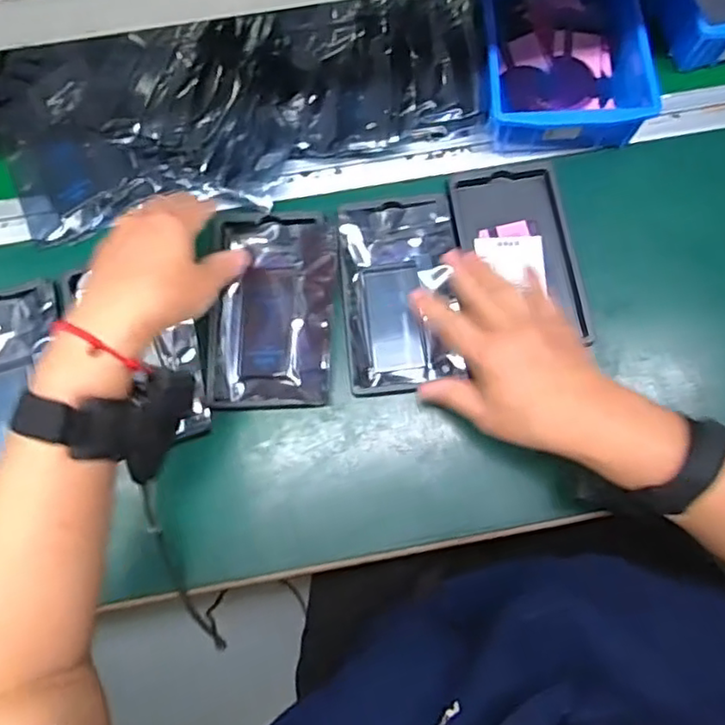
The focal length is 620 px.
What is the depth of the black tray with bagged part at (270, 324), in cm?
50.0
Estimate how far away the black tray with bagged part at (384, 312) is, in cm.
50.1
